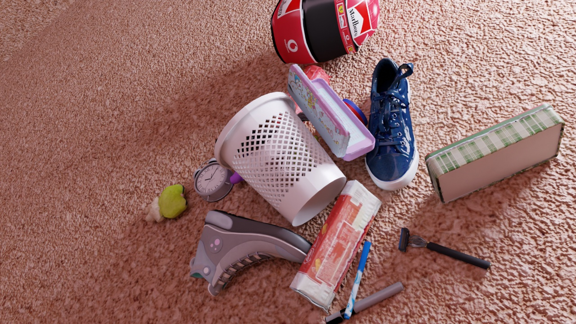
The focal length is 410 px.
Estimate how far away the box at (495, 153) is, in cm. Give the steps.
Edge pixels: (431, 182), (564, 123)
True size ≈ 23.9 cm
Apparent size = √((564 - 431)² + (182 - 123)²) = 145 px
Depth = focal length × true size / apparent size = 410 × 23.9 / 145 = 67.6 cm
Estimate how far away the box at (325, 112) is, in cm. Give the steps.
Edge pixels: (291, 65), (361, 155)
True size ≈ 21.8 cm
Apparent size = √((361 - 291)² + (155 - 65)²) = 114 px
Depth = focal length × true size / apparent size = 410 × 21.8 / 114 = 78.4 cm
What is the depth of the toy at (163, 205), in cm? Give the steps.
Edge pixels: (146, 208), (186, 207)
True size ≈ 9.6 cm
Apparent size = √((186 - 146)² + (208 - 207)²) = 40 px
Depth = focal length × true size / apparent size = 410 × 9.6 / 40 = 98.4 cm
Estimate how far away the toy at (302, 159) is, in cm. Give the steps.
Edge pixels: (298, 132), (297, 180)
True size ≈ 10.5 cm
Apparent size = √((298 - 297)² + (180 - 132)²) = 48 px
Depth = focal length × true size / apparent size = 410 × 10.5 / 48 = 89.7 cm
